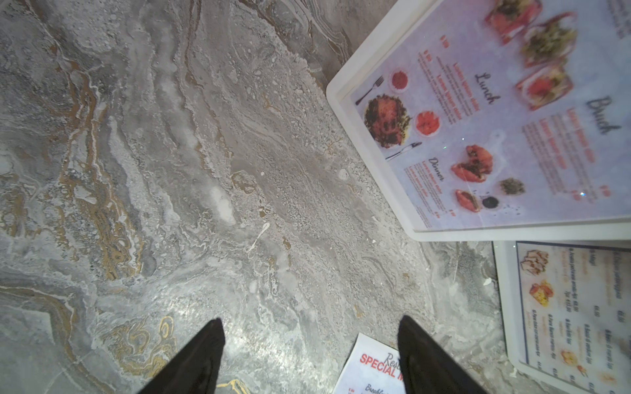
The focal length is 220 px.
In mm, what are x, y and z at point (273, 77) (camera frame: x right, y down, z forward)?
(-32, -102, 195)

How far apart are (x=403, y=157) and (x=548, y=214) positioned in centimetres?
9.7

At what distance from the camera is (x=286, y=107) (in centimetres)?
19.8

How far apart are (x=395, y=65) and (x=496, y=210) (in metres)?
0.121

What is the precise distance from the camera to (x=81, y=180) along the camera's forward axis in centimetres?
16.2

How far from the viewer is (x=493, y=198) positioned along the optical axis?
6.20 inches

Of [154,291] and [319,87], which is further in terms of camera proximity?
[319,87]

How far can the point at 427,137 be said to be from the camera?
6.50 inches

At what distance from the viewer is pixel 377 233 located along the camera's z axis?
0.727 feet

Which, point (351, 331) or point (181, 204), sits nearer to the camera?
point (181, 204)

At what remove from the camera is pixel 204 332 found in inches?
3.30

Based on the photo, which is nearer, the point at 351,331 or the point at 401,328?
the point at 401,328

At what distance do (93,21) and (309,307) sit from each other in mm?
272

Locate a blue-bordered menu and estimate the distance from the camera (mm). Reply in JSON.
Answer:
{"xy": [563, 314], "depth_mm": 217}

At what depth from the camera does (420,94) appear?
15.1 centimetres

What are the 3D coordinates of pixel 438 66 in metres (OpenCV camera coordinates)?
(0.078, -0.077, 0.134)

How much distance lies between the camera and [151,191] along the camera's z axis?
0.173 metres

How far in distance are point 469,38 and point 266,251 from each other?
19.1 cm
